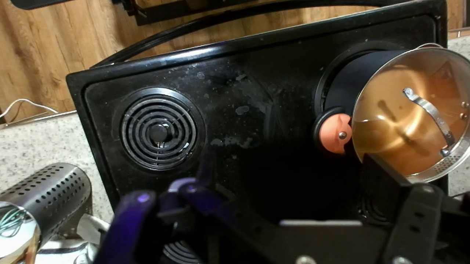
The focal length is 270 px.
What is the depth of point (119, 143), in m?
0.545
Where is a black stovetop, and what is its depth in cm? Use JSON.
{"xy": [221, 97], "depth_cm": 54.5}
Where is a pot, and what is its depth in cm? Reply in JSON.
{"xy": [394, 116], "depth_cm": 56.1}
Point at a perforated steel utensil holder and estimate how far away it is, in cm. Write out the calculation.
Pixel: (51, 193)
Endpoints: (31, 174), (69, 217)
Size in pixels = √((69 − 31)² + (217 − 174)²) = 57 px
True size ≈ 11.0 cm
Depth = focal length × true size ÷ size in pixels = 270 × 11.0 ÷ 57 = 52.1 cm
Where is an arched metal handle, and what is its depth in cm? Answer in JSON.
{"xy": [413, 97], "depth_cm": 39.2}
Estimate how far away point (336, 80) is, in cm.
51.9
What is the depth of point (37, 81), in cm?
133.2
